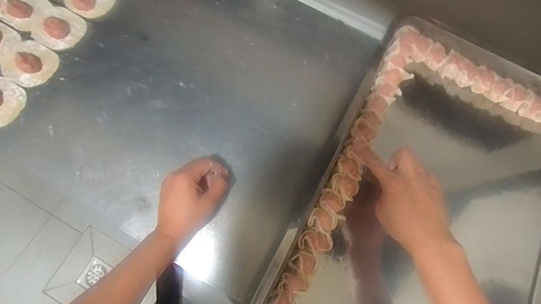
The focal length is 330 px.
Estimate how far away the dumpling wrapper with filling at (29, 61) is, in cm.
53.2
